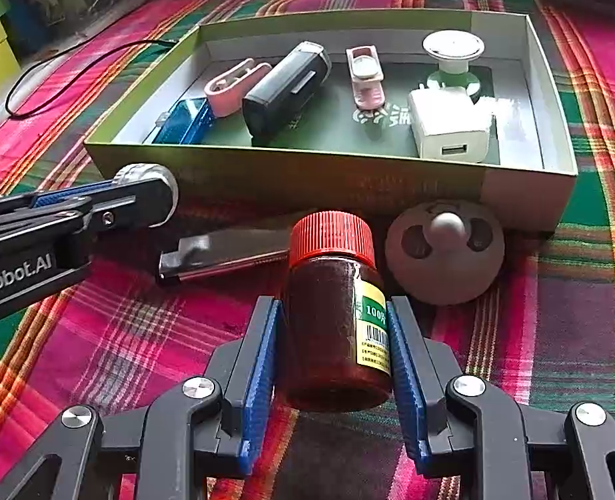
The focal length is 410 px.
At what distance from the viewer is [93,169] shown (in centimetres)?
24.5

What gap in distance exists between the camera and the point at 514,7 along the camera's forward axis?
0.954ft

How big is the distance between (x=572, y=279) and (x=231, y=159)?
0.152 m

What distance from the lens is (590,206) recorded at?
156 mm

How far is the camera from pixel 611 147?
0.568 ft

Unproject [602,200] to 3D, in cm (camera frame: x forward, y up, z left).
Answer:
(15.7, 2.0, -13.9)

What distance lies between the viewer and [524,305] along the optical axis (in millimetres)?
140

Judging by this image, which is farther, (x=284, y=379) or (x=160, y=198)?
(x=160, y=198)

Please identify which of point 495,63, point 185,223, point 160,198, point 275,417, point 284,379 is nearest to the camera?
point 284,379

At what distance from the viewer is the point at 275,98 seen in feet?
0.676

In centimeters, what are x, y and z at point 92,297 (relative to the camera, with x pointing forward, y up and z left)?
(18.2, -2.6, 10.6)

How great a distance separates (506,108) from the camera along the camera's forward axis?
20.3 centimetres

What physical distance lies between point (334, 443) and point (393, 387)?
0.042 meters

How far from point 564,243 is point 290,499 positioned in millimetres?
145

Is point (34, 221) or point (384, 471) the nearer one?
point (34, 221)

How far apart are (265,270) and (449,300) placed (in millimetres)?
77

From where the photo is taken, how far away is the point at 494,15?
0.680 ft

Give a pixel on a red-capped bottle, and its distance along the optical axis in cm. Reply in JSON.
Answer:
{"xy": [336, 313], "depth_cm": 10.4}
